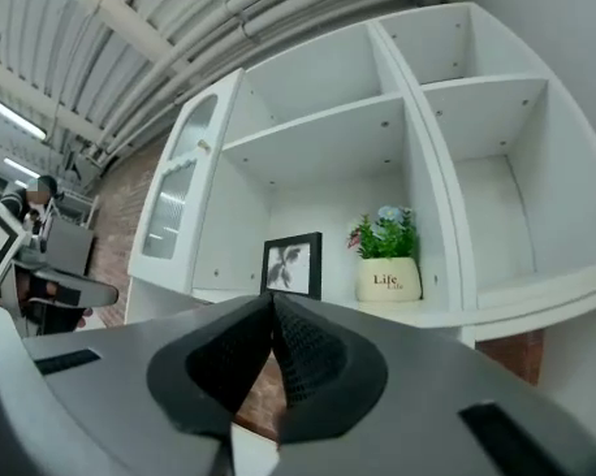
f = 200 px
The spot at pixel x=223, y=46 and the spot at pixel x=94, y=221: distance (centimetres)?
280.2

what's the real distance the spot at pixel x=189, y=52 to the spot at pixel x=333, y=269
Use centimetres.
157.6

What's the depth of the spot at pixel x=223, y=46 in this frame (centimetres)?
75.2

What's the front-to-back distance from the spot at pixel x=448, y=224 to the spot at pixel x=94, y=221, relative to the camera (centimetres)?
168.9

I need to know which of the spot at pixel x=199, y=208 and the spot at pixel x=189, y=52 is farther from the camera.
spot at pixel x=189, y=52

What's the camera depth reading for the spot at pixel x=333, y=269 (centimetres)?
48.0

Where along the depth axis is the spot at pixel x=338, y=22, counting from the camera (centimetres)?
68.6

